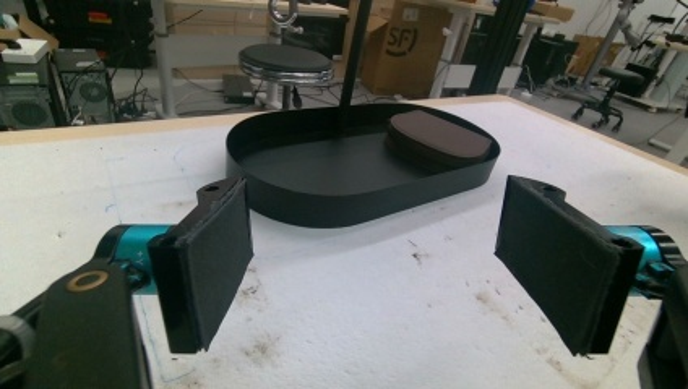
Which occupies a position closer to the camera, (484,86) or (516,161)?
(516,161)

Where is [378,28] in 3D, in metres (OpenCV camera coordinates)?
(0.245, -1.180, 2.486)

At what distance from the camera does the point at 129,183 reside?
0.272 m

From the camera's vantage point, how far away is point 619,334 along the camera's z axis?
8.80 inches

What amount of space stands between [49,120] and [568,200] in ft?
4.767

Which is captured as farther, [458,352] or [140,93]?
[140,93]

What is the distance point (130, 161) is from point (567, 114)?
3553mm

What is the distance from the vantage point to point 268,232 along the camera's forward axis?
252 mm

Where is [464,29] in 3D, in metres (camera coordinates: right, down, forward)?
(0.742, -1.016, 2.157)

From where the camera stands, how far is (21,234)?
0.215m

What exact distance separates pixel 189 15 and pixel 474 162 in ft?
5.726

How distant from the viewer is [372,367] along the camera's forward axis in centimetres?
17.9

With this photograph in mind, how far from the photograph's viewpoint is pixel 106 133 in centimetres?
33.0

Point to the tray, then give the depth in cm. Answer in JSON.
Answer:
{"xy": [325, 201], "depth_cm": 25.2}

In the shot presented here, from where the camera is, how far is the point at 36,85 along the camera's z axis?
109.0 centimetres

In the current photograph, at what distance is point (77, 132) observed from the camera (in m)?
0.326

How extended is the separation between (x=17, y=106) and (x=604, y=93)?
14.140 ft
